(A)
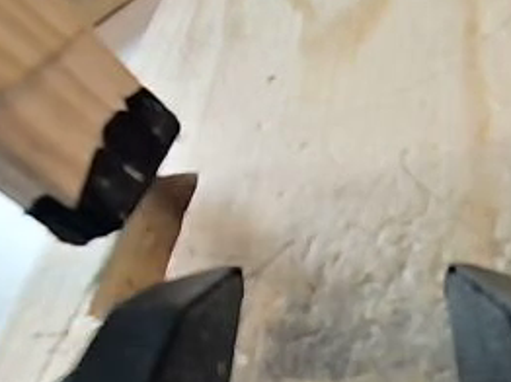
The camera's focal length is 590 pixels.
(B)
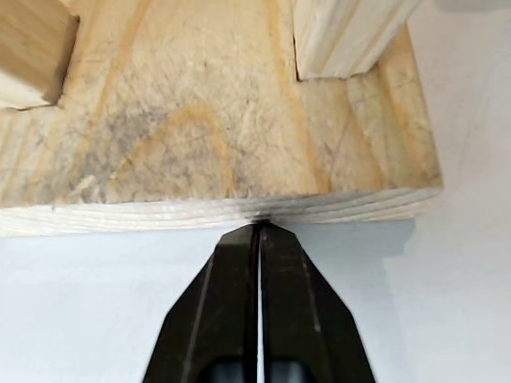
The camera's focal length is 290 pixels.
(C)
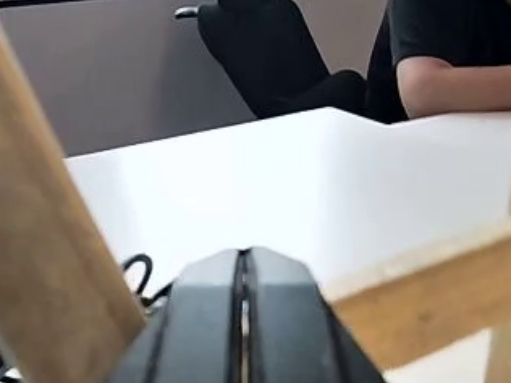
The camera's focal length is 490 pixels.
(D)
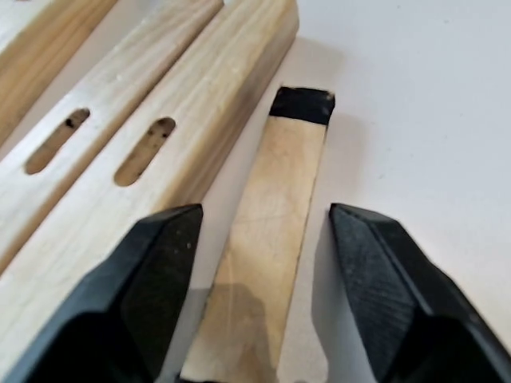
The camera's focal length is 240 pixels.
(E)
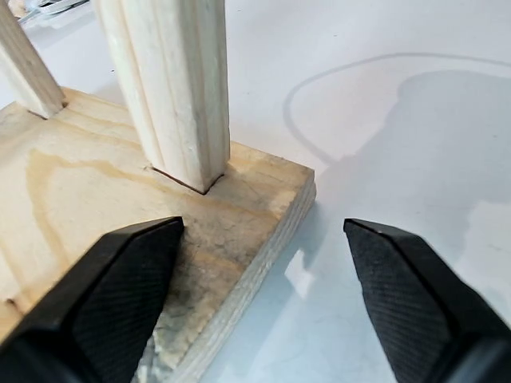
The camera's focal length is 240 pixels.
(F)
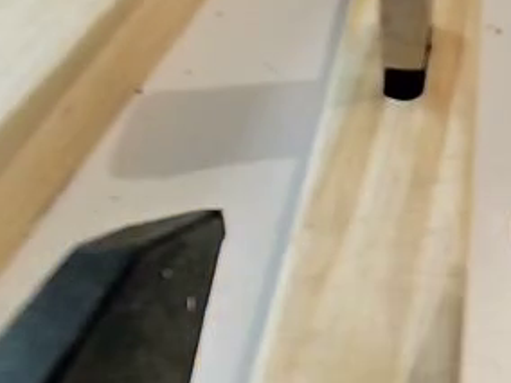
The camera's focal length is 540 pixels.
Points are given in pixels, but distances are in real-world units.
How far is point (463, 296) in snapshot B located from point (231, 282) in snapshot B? 2.9 inches or so.
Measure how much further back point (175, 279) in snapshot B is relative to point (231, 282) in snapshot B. About 1.7 inches.
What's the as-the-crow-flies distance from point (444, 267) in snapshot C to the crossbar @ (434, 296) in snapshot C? I get 0.3 inches.
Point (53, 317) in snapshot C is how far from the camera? 3.3 inches.
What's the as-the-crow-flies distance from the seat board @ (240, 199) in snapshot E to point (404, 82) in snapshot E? I'd say 6.9 inches.
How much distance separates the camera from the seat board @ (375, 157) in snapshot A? Roughly 5.0 inches.
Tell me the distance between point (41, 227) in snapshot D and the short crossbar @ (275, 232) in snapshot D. About 3.2 inches, straight-line.
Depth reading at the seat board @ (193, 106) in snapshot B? 3.4 inches.
